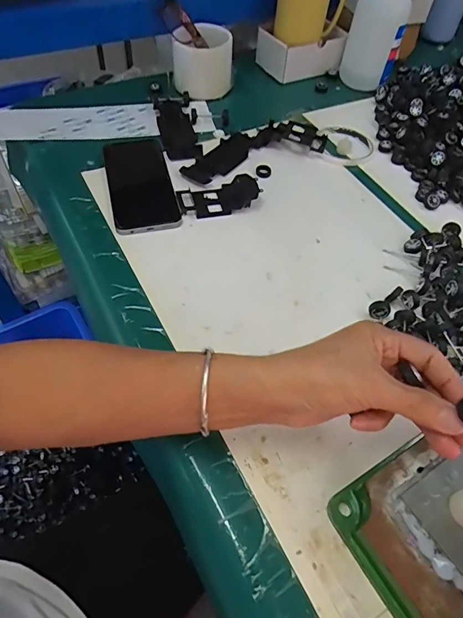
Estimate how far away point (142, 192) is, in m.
0.507
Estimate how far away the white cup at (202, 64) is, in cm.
61.7
